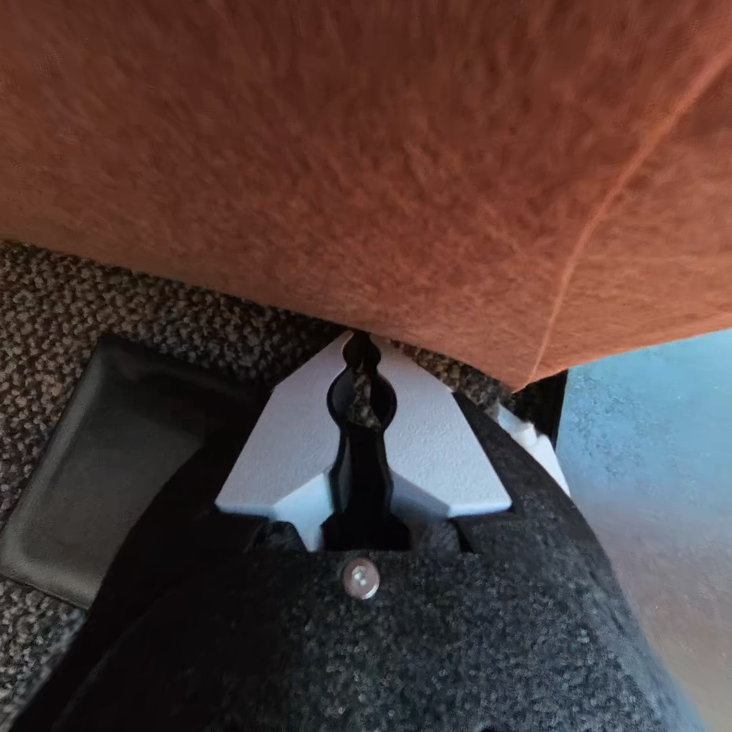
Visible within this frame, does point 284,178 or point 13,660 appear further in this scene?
point 13,660

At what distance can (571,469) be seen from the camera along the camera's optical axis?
0.117 m

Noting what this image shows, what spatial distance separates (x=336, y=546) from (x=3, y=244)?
0.233m

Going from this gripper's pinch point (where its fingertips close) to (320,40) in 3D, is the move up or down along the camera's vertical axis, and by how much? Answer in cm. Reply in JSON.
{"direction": "up", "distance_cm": 1.9}

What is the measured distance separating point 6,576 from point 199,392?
11.6cm

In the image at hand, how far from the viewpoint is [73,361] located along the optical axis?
15.6 cm

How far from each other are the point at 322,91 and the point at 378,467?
128 mm

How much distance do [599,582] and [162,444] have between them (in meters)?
0.161

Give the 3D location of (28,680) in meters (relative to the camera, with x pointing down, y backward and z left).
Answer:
(0.139, -0.136, 0.149)

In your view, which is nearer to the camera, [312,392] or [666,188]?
[666,188]

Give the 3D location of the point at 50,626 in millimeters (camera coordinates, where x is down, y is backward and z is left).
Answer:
(117, -139, 142)

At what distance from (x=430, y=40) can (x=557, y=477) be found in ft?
0.436

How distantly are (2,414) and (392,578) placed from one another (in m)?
0.212

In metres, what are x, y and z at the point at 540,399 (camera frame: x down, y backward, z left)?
(0.015, -0.141, -0.080)

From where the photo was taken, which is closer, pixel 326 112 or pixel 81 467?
pixel 326 112

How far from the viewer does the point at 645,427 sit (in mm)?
118

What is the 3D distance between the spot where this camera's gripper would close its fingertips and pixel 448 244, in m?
0.097

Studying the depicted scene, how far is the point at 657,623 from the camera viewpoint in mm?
109

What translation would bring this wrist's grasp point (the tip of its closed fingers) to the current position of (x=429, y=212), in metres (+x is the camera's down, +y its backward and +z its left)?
(-0.010, 0.102, -0.011)

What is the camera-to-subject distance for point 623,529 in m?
0.114

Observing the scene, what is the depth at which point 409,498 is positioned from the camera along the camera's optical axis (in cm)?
6.8

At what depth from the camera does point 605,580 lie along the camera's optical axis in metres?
0.053

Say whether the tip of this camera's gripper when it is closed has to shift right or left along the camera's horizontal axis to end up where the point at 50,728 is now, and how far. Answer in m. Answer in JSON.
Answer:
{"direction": "left", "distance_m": 0.039}

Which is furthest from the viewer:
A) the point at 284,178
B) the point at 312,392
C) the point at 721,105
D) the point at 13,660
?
the point at 13,660

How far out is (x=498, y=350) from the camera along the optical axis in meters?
0.089

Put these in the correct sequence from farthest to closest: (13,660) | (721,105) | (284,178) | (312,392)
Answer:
(13,660) → (312,392) → (284,178) → (721,105)

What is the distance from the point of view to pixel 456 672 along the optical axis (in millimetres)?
40
